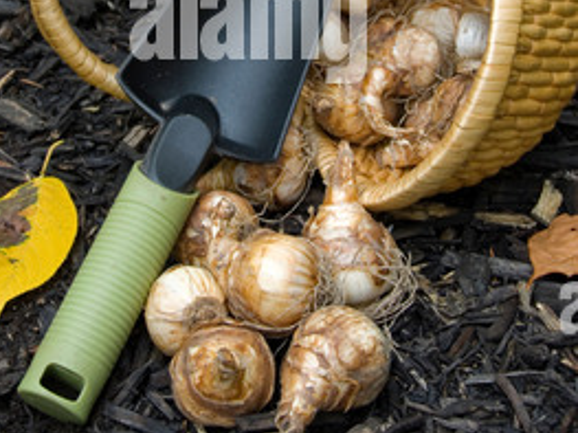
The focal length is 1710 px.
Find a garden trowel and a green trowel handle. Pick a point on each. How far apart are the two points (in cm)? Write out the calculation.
Garden trowel: at (201, 115), depth ≈ 89.4 cm
Green trowel handle: at (106, 300), depth ≈ 81.3 cm
Difference across the image ≈ 9.5 cm
Depth difference = 89.4 - 81.3 = 8.1 cm
Total distance = √(difference across the image² + depth difference²) = √(9.5² + 8.1²) = 12.5 cm
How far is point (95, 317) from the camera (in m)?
0.806
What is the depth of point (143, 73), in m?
0.918
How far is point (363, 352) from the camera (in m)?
0.780
